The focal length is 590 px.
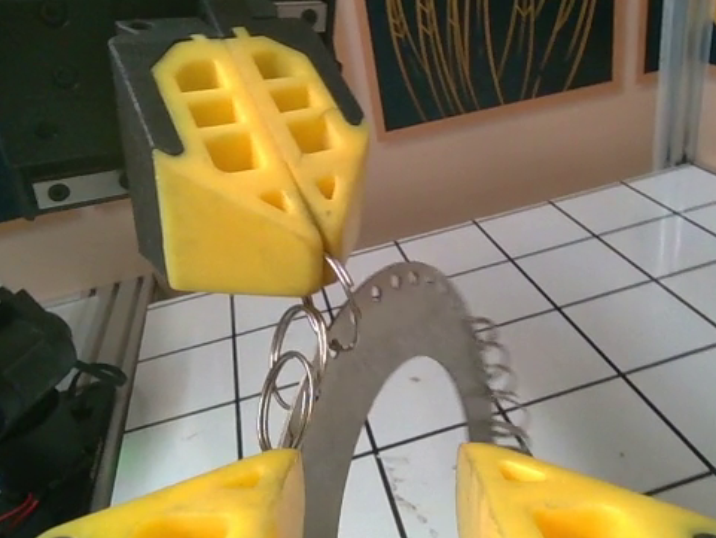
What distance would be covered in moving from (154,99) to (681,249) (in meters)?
0.59

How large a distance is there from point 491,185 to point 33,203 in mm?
675

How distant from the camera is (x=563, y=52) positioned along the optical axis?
2.381ft

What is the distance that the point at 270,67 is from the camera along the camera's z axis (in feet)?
0.47

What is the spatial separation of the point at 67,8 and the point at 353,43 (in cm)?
57.2

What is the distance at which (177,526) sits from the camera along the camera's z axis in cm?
7.2

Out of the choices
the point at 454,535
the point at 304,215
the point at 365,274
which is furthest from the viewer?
the point at 365,274

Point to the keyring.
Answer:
(320, 339)

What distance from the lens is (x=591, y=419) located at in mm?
424

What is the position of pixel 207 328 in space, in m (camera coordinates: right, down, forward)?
(-0.157, 0.062, 0.617)

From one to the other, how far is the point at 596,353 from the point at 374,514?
0.742ft

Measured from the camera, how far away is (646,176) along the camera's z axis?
741 millimetres

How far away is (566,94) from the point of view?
75.1 centimetres

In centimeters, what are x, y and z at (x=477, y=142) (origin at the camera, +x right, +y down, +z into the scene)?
(15.3, -16.3, 75.3)

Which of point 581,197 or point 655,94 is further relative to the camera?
point 655,94

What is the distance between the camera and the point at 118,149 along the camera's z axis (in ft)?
0.55

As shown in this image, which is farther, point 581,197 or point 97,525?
point 581,197

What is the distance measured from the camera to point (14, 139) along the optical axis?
15.2 cm
